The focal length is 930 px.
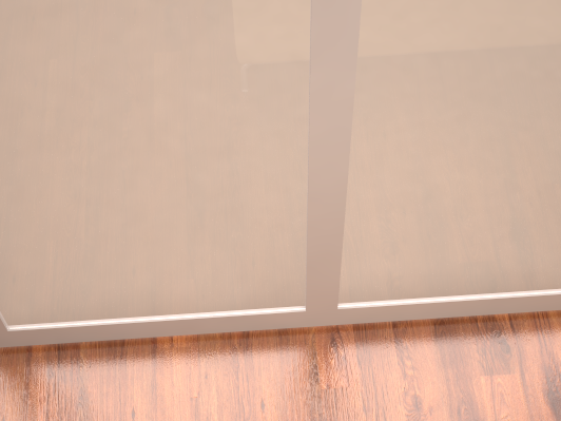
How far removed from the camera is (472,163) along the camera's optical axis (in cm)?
235

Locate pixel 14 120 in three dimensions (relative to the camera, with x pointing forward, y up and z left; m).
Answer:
(2.12, 0.20, 0.59)

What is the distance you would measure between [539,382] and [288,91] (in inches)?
52.3

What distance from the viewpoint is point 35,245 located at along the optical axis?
2.50 meters

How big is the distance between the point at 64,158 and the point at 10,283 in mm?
580

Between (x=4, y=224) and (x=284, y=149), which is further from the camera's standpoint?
(x=4, y=224)

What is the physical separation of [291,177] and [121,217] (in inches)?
18.0

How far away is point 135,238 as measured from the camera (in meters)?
2.51

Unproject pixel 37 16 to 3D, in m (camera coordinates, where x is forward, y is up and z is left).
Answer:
(1.90, 0.37, 0.47)

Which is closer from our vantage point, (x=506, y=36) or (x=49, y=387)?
(x=506, y=36)

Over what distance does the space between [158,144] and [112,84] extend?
8.2 inches

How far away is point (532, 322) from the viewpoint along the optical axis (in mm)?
2969

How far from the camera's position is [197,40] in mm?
1976

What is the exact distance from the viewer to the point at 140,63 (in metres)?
2.01

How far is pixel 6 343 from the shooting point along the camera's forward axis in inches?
114

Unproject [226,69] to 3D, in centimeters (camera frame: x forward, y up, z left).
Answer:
(204, 29, 12)

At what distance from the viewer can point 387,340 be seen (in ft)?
9.63

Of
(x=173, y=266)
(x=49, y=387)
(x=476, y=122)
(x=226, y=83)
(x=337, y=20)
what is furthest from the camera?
(x=49, y=387)

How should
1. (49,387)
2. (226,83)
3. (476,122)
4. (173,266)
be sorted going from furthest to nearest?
(49,387) > (173,266) > (476,122) > (226,83)

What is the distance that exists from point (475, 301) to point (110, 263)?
1.12 m

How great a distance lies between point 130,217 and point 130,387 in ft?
2.22

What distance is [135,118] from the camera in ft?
7.03

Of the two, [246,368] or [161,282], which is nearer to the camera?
[161,282]
